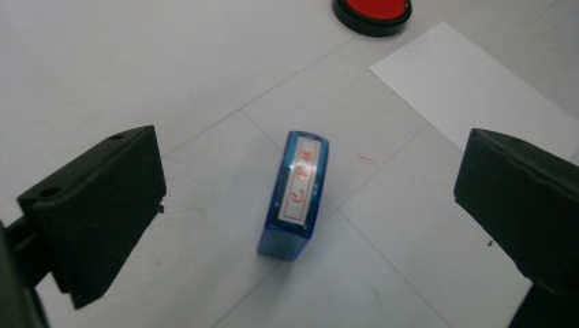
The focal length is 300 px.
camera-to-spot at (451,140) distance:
212 mm
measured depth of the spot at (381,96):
222 mm
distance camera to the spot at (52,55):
200 mm
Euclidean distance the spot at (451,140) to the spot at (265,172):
136 mm
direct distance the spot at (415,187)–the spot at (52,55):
259 mm
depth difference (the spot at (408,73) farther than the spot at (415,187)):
46 mm
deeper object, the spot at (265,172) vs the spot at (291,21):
the spot at (291,21)
